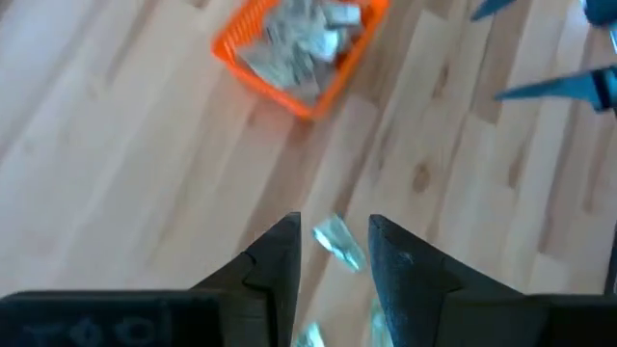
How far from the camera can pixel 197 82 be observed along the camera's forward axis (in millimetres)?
320

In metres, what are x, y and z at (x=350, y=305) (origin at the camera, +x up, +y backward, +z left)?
(-0.128, -0.309, -0.039)

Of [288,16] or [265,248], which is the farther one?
[288,16]

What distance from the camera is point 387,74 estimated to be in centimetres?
35.9

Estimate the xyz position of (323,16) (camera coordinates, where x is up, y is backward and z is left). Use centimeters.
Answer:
(16.6, -32.4, -1.3)

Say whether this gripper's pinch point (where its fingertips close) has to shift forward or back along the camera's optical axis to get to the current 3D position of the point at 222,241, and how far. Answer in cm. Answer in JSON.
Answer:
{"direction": "forward", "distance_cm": 18.9}

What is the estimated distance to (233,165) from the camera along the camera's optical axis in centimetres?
31.2

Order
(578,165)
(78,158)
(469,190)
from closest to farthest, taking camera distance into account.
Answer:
(78,158), (469,190), (578,165)

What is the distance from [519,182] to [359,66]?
23.2cm

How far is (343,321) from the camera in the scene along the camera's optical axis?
1.000 ft

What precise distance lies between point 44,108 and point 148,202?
133 mm

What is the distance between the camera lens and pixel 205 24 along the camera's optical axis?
332 millimetres

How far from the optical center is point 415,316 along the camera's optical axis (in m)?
0.070

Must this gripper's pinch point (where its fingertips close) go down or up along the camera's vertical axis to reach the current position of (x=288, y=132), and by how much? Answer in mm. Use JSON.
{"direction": "up", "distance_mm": 65}

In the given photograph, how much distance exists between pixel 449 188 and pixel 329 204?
14.0 centimetres

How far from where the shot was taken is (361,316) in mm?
308

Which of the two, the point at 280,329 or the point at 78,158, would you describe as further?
the point at 78,158

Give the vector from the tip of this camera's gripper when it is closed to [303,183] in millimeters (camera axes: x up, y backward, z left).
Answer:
(12, -211, 18)

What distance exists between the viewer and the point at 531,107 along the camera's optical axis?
385 millimetres

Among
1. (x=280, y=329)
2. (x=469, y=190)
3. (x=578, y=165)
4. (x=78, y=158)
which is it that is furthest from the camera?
(x=578, y=165)

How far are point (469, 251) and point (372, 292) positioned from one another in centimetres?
12.0

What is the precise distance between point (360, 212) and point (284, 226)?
24.1 cm

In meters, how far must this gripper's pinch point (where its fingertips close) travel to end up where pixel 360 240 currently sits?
0.220

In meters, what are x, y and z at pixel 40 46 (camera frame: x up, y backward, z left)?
(0.125, -0.299, 0.262)

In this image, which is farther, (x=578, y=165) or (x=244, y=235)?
(x=578, y=165)

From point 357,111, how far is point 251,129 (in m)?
0.117

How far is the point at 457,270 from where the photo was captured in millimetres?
67
